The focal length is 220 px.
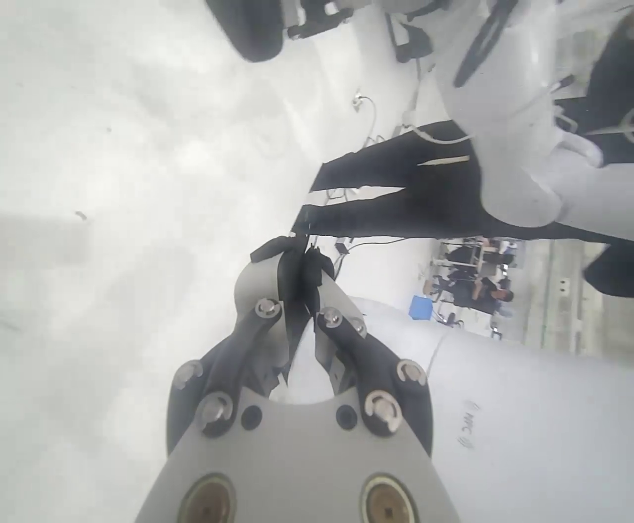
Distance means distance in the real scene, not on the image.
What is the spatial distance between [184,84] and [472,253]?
14.350 ft

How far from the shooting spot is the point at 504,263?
3.491 metres

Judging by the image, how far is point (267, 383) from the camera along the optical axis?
0.084 m

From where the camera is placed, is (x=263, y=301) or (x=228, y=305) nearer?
(x=263, y=301)

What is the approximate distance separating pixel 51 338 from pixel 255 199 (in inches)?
9.43

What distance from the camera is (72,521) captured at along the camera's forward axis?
205 mm

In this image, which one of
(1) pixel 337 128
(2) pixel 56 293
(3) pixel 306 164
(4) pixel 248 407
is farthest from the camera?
(1) pixel 337 128

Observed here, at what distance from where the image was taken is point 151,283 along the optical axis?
0.228 m

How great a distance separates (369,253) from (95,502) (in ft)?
6.706

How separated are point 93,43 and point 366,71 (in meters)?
1.852

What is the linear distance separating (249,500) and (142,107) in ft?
0.934

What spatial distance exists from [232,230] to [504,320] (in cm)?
494.6

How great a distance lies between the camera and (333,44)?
0.384 metres

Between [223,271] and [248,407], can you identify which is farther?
[223,271]

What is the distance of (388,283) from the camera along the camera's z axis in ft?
8.112

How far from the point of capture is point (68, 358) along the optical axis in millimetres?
189

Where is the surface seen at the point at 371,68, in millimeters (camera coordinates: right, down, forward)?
(467, -1348, 1557)

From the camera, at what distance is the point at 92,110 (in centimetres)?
18.1

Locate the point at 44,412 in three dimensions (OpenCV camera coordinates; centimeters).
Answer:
(-21.6, 12.7, 18.3)

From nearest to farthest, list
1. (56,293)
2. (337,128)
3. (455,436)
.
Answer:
(56,293) < (455,436) < (337,128)

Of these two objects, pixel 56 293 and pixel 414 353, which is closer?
pixel 56 293

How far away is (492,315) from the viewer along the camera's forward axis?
149.11 inches

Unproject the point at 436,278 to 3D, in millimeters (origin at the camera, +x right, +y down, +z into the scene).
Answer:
(2167, 299, 3634)
